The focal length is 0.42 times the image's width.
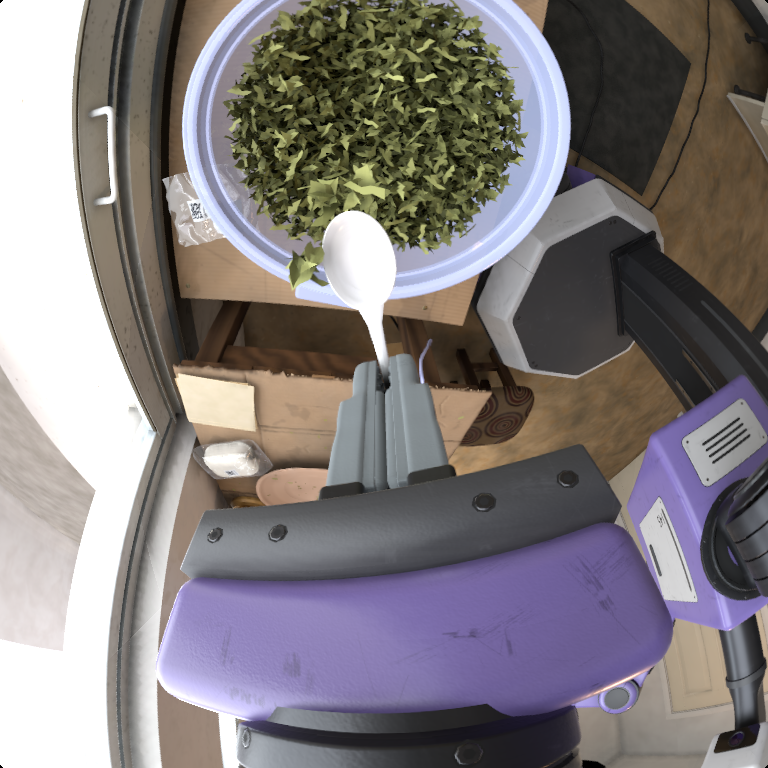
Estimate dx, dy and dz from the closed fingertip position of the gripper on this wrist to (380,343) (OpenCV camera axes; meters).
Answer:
(-0.004, -0.018, -0.007)

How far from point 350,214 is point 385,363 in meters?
0.070

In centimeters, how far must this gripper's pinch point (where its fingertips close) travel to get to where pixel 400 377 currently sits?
2.7

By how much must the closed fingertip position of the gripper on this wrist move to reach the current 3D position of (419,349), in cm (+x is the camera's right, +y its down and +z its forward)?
(6.0, -6.1, 41.7)

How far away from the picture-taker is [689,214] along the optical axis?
61.3cm

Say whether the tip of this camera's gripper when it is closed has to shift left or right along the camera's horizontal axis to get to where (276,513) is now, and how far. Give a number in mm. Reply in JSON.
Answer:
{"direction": "left", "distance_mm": 27}

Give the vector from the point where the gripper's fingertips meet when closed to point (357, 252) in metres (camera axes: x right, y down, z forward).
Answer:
(-0.015, -0.061, -0.011)

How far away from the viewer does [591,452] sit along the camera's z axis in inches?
64.02

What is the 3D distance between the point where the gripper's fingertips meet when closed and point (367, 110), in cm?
27.8

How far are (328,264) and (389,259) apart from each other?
0.028 meters

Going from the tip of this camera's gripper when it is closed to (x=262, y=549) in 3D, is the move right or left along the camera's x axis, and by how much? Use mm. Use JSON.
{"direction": "left", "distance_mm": 28}

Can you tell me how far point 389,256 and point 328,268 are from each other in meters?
0.028

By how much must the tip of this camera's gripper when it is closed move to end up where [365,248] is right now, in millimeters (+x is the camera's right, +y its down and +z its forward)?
(-11, -62, -12)

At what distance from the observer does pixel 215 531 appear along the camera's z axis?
6.5cm

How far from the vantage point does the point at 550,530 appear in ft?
0.157

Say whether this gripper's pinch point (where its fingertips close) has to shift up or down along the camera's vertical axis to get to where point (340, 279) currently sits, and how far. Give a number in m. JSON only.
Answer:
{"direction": "up", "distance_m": 0.048}

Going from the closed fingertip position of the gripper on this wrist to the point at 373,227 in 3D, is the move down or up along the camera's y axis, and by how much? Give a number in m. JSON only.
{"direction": "up", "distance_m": 0.070}

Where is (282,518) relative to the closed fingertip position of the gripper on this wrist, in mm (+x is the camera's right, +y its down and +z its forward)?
(-25, 30, -88)

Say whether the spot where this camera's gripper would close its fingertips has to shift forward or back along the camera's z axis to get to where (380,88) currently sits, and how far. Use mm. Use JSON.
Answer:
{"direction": "forward", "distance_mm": 48}

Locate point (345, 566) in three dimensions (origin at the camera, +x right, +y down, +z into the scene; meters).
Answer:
(-0.007, 0.033, 0.053)
